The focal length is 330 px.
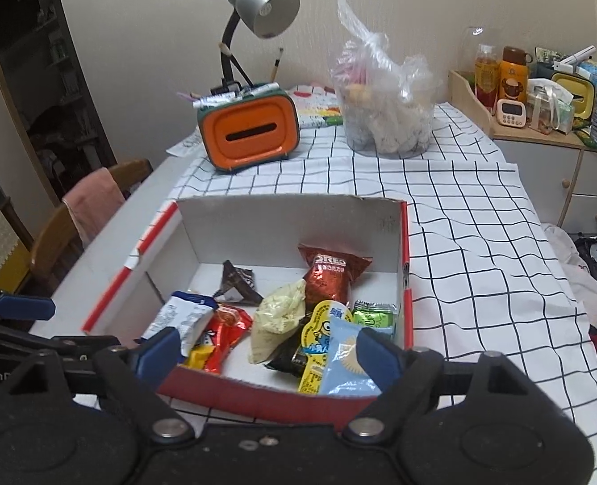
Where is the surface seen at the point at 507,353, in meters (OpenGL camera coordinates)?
(0.224, -0.113, -0.288)

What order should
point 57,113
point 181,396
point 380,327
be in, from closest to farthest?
1. point 181,396
2. point 380,327
3. point 57,113

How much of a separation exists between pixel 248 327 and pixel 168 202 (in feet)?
1.15

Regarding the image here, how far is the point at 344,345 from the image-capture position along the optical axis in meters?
0.28

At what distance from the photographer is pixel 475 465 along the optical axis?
42 millimetres

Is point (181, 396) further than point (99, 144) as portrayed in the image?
No

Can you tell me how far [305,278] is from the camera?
34.8 cm

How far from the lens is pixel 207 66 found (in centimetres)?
92.0

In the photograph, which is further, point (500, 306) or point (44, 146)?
point (44, 146)

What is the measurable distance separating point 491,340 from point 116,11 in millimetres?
1293

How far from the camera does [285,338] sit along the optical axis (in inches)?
12.37

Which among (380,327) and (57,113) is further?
(57,113)

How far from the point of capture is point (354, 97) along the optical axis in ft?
1.88

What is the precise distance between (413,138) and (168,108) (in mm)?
835

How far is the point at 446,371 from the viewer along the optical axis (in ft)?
0.27

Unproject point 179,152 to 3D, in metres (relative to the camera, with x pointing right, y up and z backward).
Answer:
(-0.304, 0.234, -0.799)

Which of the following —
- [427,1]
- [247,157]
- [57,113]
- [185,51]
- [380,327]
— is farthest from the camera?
[57,113]

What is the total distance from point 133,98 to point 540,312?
1267 mm

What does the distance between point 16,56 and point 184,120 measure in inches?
109.81

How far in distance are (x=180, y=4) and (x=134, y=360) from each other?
1087mm

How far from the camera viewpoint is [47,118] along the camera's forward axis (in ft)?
8.64

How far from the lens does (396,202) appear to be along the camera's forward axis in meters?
0.33

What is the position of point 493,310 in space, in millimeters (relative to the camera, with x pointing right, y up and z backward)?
(225, -74, -328)
